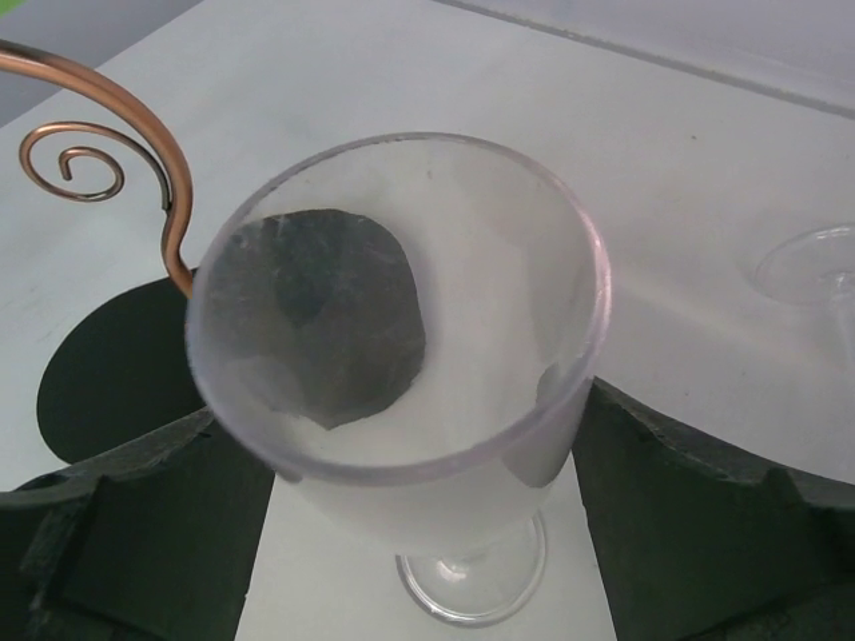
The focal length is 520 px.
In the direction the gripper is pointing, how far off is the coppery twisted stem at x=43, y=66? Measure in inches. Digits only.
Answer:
3.2
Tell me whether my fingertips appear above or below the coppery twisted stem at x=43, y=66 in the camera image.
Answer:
Below.
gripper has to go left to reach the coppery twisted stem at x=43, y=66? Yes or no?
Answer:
Yes.
